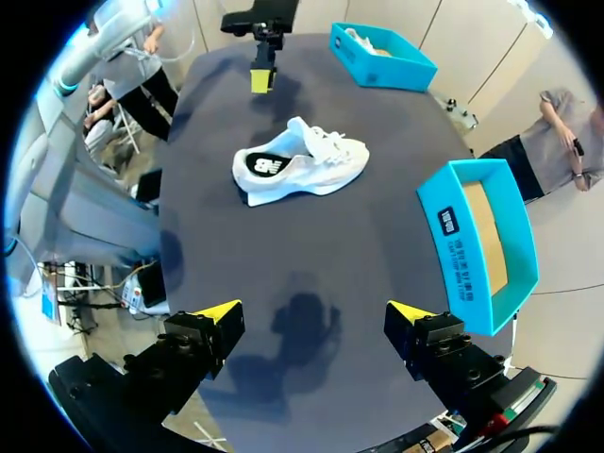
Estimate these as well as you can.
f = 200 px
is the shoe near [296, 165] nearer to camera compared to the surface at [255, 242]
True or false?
true
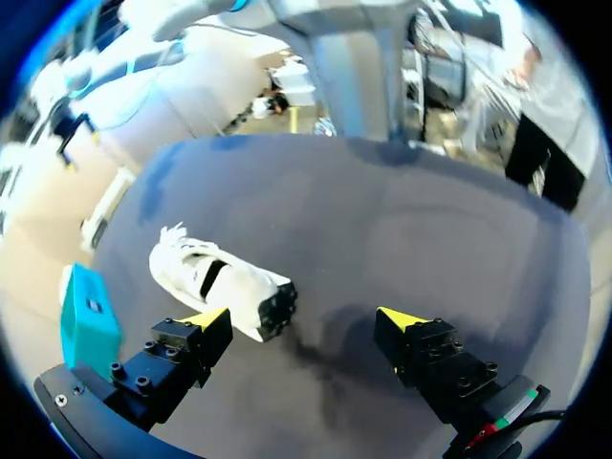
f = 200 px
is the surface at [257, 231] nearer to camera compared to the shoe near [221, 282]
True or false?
false
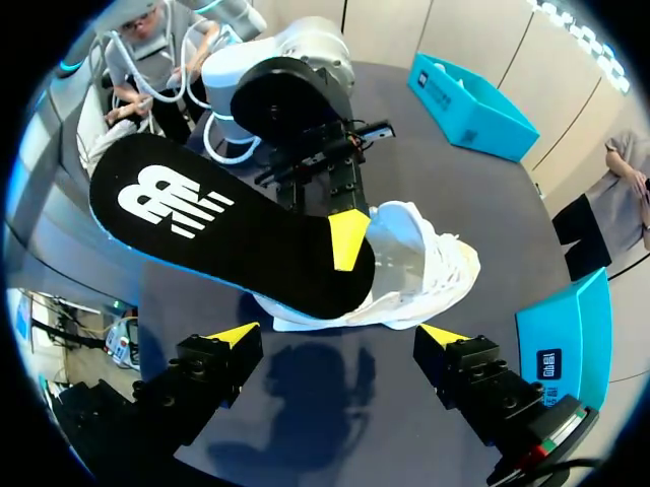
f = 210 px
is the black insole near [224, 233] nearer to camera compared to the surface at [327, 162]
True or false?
true
